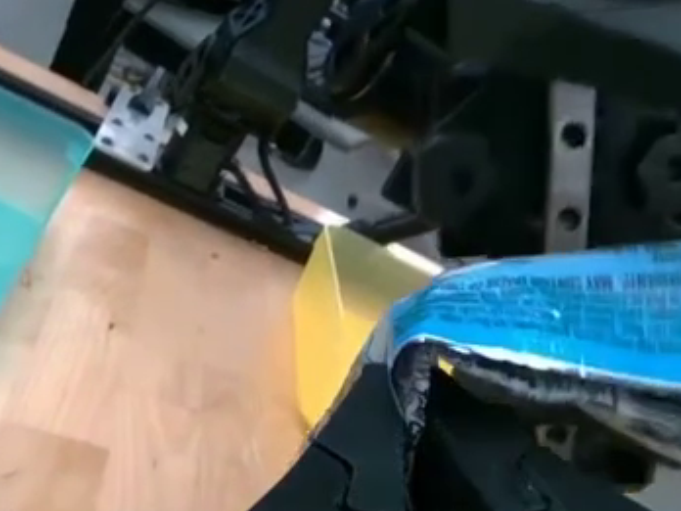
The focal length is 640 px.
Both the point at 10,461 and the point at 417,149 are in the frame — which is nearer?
the point at 417,149

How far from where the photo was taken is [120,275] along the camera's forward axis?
0.41 metres

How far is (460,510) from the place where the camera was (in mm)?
70

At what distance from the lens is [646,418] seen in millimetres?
87

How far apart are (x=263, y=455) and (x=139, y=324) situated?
0.362ft

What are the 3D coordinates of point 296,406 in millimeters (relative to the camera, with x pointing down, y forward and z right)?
(96, 400, -28)

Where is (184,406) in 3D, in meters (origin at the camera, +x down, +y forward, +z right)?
(0.083, 0.345, -0.085)

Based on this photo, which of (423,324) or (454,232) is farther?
(454,232)

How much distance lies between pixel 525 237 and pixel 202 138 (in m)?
0.42

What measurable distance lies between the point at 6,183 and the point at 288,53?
0.725 feet

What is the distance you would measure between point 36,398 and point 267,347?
171 millimetres

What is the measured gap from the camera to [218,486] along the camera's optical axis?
0.31m

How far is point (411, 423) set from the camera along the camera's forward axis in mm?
86

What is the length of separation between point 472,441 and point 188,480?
0.26m

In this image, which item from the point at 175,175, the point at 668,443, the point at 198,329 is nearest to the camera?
the point at 668,443

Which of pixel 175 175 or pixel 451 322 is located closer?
pixel 451 322

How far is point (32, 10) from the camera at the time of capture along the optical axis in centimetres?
264.1

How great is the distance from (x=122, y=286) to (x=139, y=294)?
0.01m

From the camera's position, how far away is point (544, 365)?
89 millimetres

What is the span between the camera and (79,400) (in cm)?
30.7

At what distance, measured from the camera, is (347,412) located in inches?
3.30

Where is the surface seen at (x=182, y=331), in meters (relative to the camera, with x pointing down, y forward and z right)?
(0.048, 0.398, -0.099)

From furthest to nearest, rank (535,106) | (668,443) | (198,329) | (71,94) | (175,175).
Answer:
(71,94) > (175,175) > (198,329) > (535,106) > (668,443)
